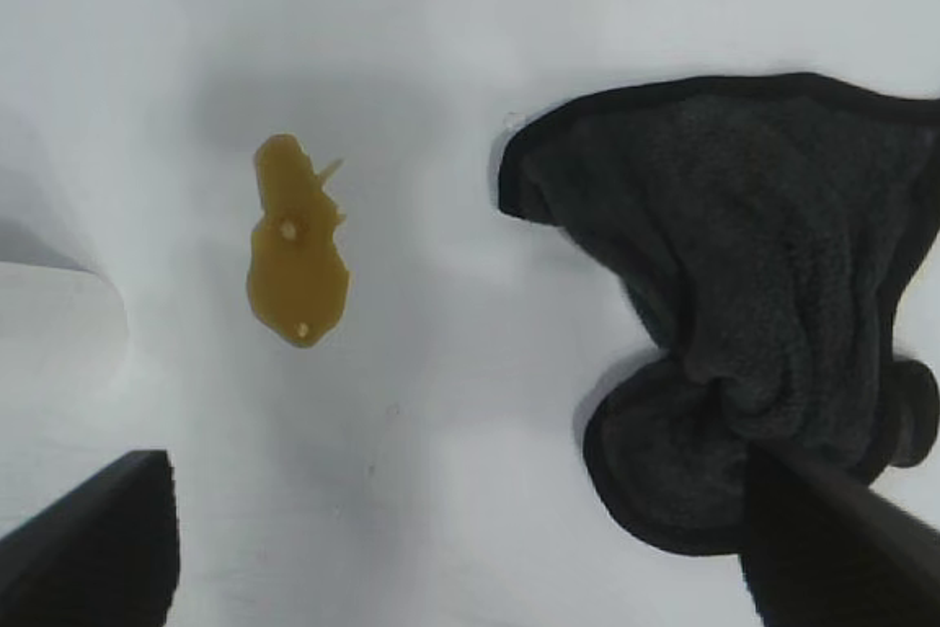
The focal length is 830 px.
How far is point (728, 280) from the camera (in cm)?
25.3
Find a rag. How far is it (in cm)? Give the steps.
Location: (764, 280)
Opposite edges: (728, 77), (728, 554)
Size in pixels = 554 - 77 = 477 px
True size: about 14.6 cm
Depth = focal length * true size / size in pixels = 830 * 14.6 / 477 = 25.4 cm
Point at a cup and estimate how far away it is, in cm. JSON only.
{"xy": [13, 335], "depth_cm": 28.3}
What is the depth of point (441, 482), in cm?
29.1
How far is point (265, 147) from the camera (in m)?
0.318
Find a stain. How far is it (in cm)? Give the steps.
Location: (294, 253)
Opposite edges: (294, 345), (306, 156)
Size in pixels = sqrt((306 - 294)^2 + (345 - 156)^2) = 189 px
True size: about 7.1 cm
Depth = focal length * true size / size in pixels = 830 * 7.1 / 189 = 31.2 cm
